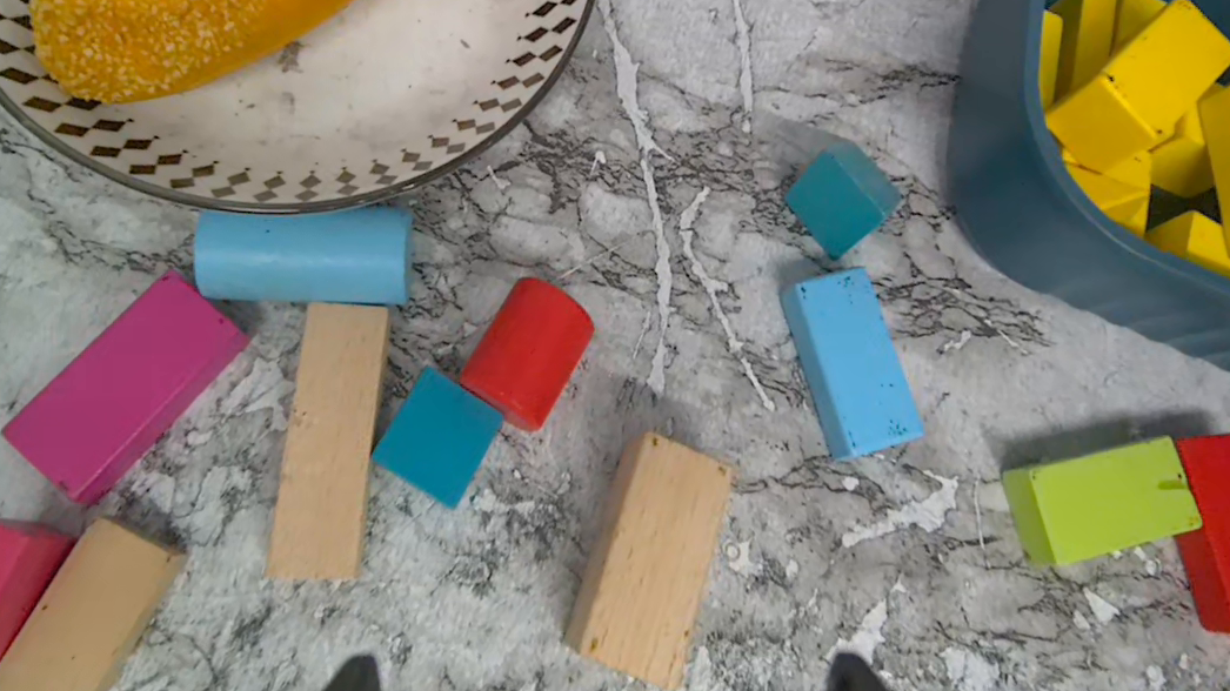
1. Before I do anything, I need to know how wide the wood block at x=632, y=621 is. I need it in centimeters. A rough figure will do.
Approx. 3 cm.
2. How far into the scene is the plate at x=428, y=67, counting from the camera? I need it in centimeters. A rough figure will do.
Approx. 28 cm.
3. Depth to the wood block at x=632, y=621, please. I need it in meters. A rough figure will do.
Approx. 0.21 m.
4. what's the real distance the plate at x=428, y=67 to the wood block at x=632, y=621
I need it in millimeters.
Approx. 179 mm.
